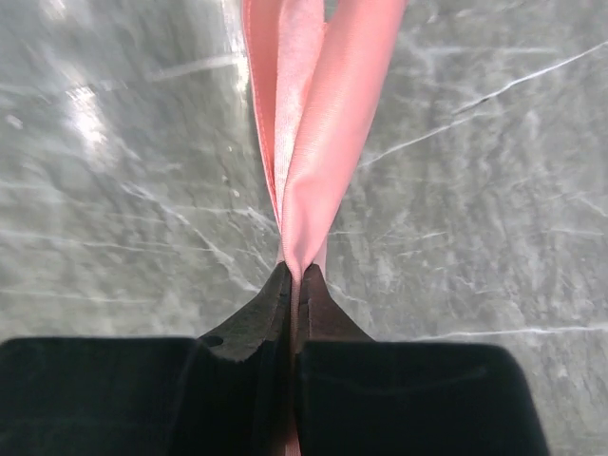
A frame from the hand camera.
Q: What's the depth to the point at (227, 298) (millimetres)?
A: Approximately 242 millimetres.
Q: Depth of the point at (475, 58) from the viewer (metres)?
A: It's 0.247 metres away.
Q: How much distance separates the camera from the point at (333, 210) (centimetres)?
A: Roughly 15.4 centimetres from the viewpoint.
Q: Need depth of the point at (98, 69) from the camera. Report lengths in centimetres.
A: 21.4 centimetres.
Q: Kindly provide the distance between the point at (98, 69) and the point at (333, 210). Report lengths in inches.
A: My estimate is 6.6 inches.
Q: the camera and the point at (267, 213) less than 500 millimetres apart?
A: Yes.
